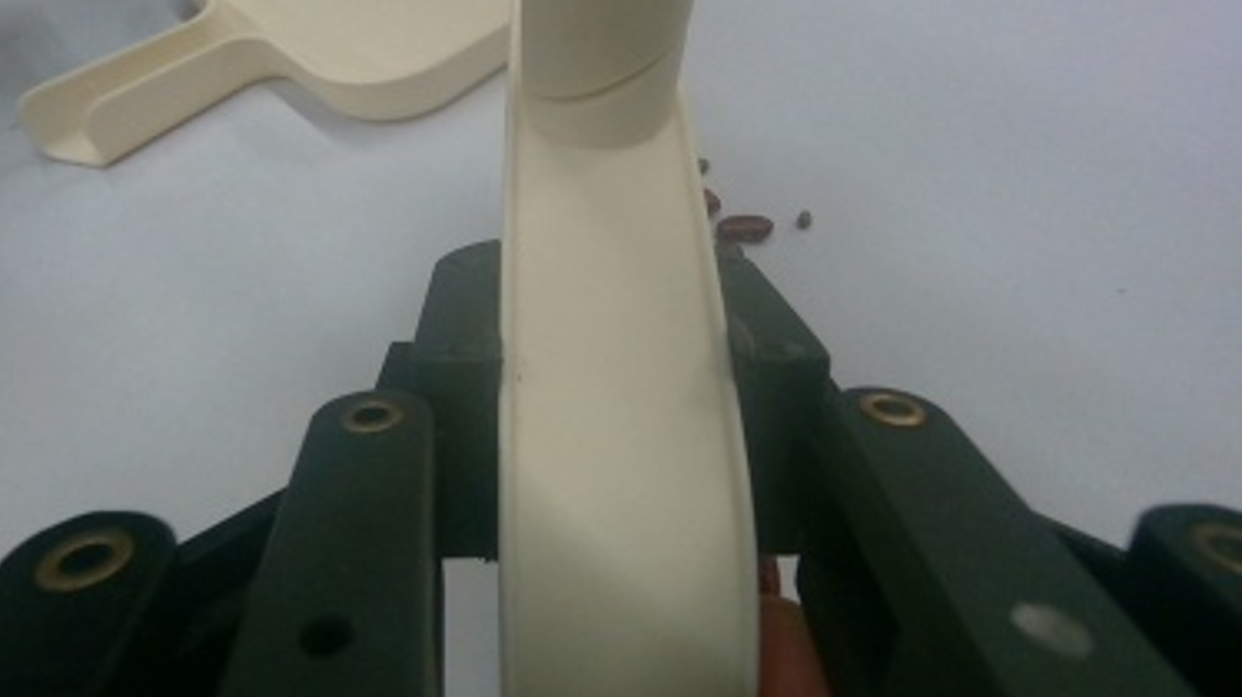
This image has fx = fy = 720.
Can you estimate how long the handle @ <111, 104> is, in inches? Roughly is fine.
3 in
